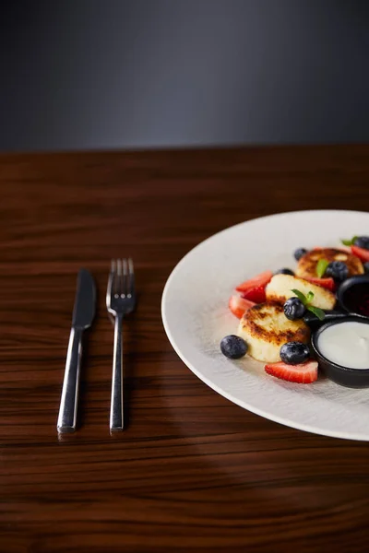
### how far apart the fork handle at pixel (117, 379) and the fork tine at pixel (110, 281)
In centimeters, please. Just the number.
14.1

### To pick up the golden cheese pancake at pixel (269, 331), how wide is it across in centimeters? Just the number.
5.4

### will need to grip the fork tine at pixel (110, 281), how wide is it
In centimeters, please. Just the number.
0.4

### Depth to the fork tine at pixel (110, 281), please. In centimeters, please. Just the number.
90.2

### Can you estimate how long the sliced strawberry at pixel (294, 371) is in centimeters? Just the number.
3.8

